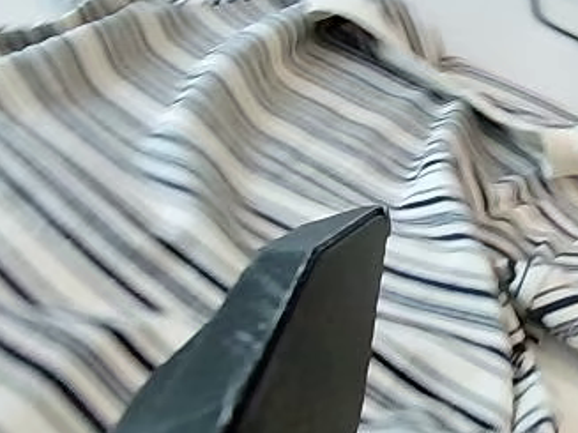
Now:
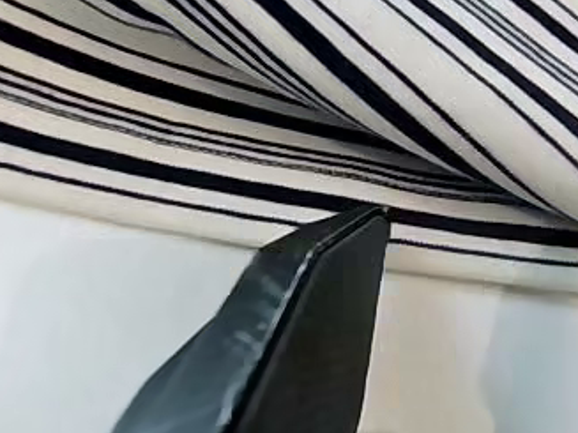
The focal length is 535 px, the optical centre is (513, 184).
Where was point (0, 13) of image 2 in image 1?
out of view
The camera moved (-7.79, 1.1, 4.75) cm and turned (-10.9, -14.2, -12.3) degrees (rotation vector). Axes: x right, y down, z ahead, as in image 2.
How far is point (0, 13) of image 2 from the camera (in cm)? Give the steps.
Match in image 1: out of view, so can't triangulate
Depth ≈ 10.8 cm
